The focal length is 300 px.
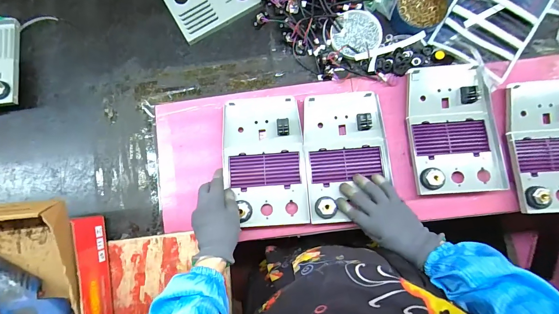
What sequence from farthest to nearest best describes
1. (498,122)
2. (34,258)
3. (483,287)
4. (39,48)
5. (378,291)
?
1. (39,48)
2. (498,122)
3. (34,258)
4. (483,287)
5. (378,291)

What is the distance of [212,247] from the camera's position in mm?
448

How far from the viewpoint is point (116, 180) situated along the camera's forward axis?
22.77 inches

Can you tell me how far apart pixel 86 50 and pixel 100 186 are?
0.295 m

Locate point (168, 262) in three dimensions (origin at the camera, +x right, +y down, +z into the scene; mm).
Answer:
(-203, 192, 539)

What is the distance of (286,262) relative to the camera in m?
0.504

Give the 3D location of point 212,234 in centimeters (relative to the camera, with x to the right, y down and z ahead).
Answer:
(-10.4, 12.1, 46.1)

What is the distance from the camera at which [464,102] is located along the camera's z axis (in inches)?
22.24

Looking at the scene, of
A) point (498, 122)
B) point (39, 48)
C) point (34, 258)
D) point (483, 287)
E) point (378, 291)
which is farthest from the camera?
point (39, 48)

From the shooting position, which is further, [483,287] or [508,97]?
[508,97]

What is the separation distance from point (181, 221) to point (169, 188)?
6.8cm

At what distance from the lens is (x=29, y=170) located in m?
0.586

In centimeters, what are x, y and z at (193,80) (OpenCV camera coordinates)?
(-17.7, -15.7, 60.1)

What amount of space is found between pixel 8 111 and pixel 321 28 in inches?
25.95

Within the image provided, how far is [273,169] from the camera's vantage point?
558mm

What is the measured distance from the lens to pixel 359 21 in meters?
0.608

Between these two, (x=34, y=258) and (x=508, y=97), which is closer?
(x=34, y=258)

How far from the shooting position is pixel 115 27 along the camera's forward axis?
0.615m

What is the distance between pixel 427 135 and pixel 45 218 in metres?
0.637

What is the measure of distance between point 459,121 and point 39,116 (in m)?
0.838

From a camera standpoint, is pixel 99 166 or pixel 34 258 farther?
pixel 99 166

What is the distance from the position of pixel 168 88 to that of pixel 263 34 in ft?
0.740

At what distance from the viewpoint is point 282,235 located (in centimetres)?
54.1
